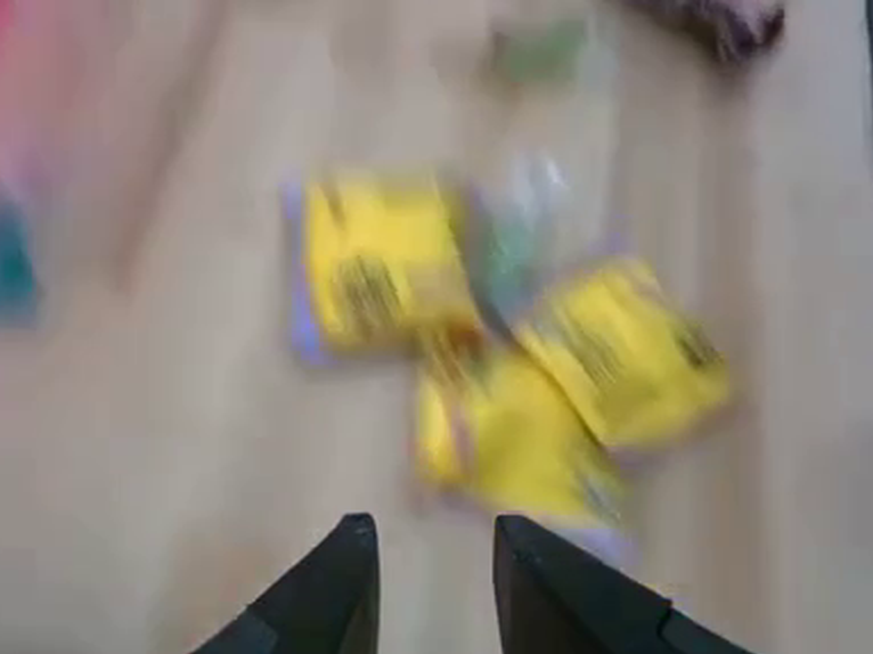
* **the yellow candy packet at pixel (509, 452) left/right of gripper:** Right
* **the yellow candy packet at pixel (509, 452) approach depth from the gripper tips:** 140 mm
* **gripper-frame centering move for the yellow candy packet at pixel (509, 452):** Right by 37 mm / down by 43 mm
